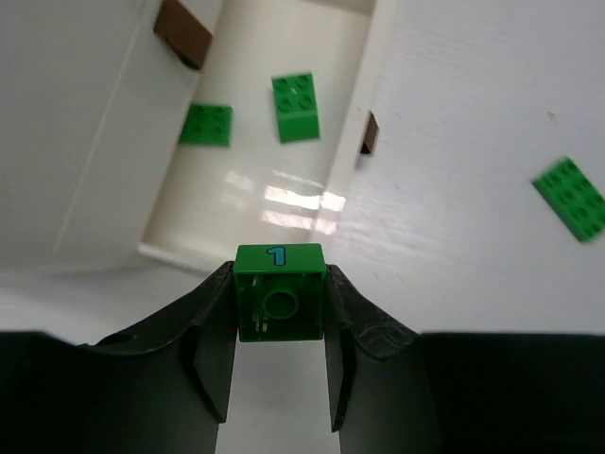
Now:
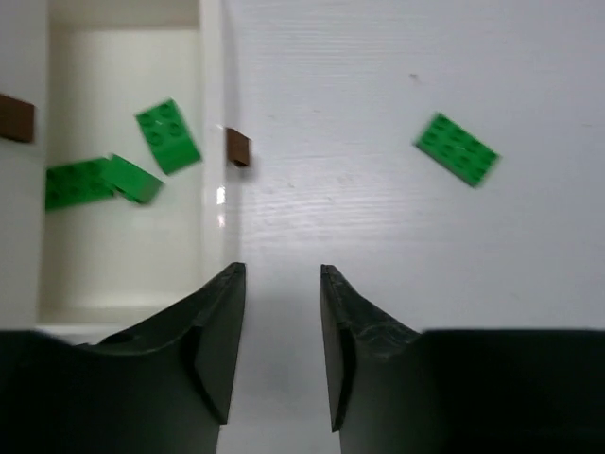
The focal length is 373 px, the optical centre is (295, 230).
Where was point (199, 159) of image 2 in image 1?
[318, 137]
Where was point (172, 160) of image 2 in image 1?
[292, 131]
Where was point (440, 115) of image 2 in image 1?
[568, 161]
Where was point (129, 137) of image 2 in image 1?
[258, 96]
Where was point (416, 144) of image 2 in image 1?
[534, 182]
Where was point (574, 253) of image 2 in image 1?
out of view
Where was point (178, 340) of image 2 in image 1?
on the gripper
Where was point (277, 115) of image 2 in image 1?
[403, 115]
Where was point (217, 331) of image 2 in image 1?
on the gripper
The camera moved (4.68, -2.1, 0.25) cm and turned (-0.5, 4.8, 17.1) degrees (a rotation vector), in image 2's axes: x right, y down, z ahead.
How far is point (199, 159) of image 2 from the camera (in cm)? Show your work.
In image 1: (318, 137)
Lens distortion: small
With the camera's turn undone = (318, 137) rotated by (0.5, -4.8, -17.1) degrees = (258, 135)
Parallax in x = 258 - 199 = 59 px
Pixels from centre = 258 - 295 = -37 px
Depth = (focal length * move right - pixels from centre * move ahead) / parallax = (373 * 4.68 - (-37) * 0.25) / 59 = (1745.64 - (-9.25)) / 59 = 1754.89 / 59 = 29.7 cm
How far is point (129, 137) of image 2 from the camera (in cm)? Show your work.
In image 1: (258, 96)
Lens distortion: small
With the camera's turn undone = (258, 96) rotated by (0.5, -4.8, -17.1) degrees = (187, 112)
Parallax in x = 187 - 129 = 58 px
Pixels from centre = 187 - 295 = -108 px
Depth = (focal length * move right - pixels from centre * move ahead) / parallax = (373 * 4.68 - (-108) * 0.25) / 58 = (1745.64 - (-27)) / 58 = 1772.64 / 58 = 30.6 cm
